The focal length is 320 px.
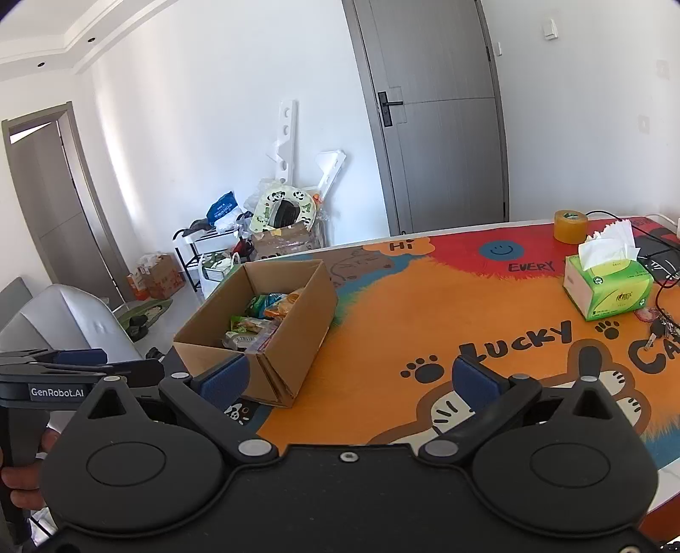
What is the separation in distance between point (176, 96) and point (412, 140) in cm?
173.3

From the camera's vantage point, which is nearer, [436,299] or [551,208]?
[436,299]

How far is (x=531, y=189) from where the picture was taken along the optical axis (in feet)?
5.050

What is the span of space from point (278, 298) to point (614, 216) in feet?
2.614

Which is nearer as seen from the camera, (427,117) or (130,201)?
(427,117)

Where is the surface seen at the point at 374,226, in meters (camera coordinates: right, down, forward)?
(0.175, -0.382, 2.196)

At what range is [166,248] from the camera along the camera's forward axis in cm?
247.7

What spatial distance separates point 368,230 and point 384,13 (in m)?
1.516

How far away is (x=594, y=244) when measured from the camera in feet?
1.198

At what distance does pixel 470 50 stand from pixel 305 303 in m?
2.011

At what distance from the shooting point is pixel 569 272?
408mm

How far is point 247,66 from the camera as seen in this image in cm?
168.1

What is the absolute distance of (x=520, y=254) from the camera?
1.830 feet

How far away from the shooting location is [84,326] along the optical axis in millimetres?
734

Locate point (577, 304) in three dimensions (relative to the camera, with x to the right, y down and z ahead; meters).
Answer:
(0.344, 0.036, 0.388)

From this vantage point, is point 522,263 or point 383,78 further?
point 383,78

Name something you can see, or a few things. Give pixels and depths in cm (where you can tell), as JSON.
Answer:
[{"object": "grey chair", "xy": [64, 319]}, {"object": "snacks", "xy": [255, 323]}, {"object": "tissue box", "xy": [608, 289], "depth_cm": 32.9}]

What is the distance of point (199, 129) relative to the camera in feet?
6.313
